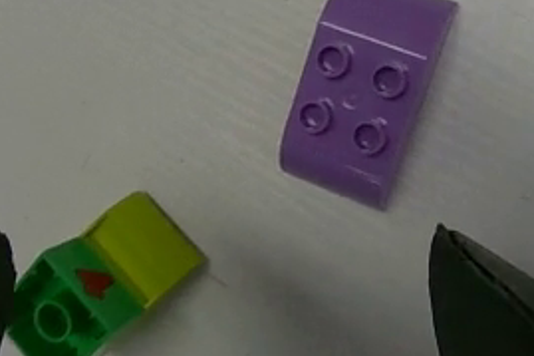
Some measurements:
> If the photo were rotated 180 degrees, would the purple brick at (382, 30) be to the right or left of the green brick at (74, 307)?
Left.
> Does nudging the yellow-green lego at (135, 237) on its right side, as the camera sees it, move it closer or farther, relative to the purple brick at (382, 30)?
Farther.
> Which of the yellow-green lego at (135, 237) or the green brick at (74, 307) sits with a smaller gap to the image's lower border?
The green brick.
> If the camera pans left, does the green brick at (74, 307) leave the frame later or earlier than whatever is at the centre right now?
Later.
> Counting pixel rows from the top of the image, which of the green brick at (74, 307) or the purple brick at (382, 30) has the higher row index?
The green brick.
